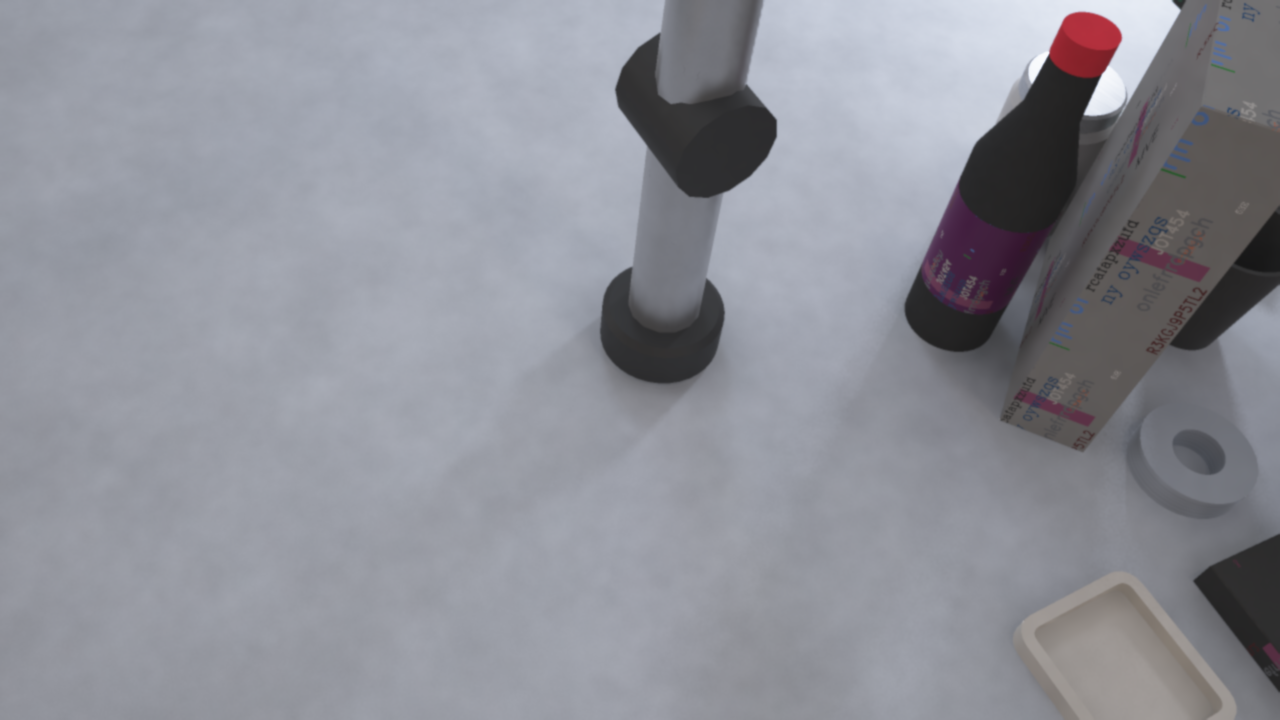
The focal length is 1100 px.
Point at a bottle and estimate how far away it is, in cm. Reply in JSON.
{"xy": [1010, 194], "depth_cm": 60.6}
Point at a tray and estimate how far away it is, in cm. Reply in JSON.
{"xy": [1119, 657], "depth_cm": 60.0}
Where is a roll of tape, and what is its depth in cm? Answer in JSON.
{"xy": [1179, 480], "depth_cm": 65.1}
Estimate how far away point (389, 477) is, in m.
0.631
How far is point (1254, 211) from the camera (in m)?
0.509
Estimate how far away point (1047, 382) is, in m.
0.647
